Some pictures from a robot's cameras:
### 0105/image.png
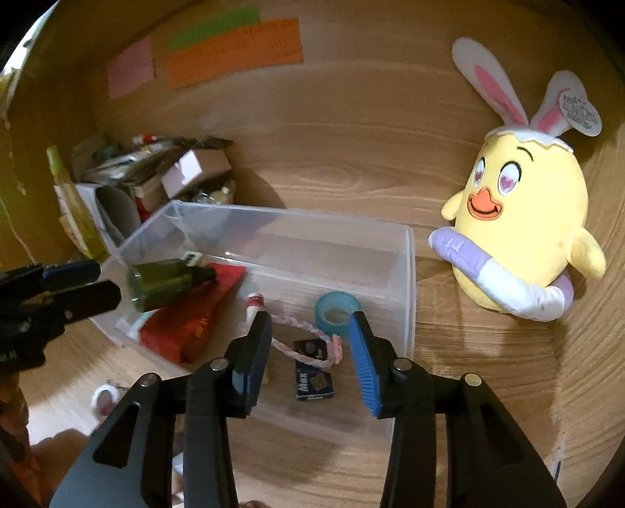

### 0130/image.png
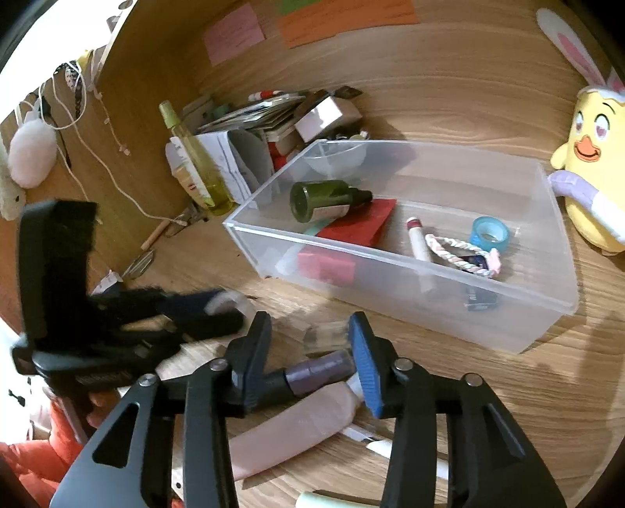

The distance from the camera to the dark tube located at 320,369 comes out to 14.7 cm.
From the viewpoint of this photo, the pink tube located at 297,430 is 12.2 cm away.
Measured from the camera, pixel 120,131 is 30.4 cm away.
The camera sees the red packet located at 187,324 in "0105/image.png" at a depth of 18.1 cm.
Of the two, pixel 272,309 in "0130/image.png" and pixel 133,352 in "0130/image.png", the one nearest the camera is pixel 133,352 in "0130/image.png".
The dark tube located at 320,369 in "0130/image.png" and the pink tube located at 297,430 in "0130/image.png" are 4.4 cm apart.
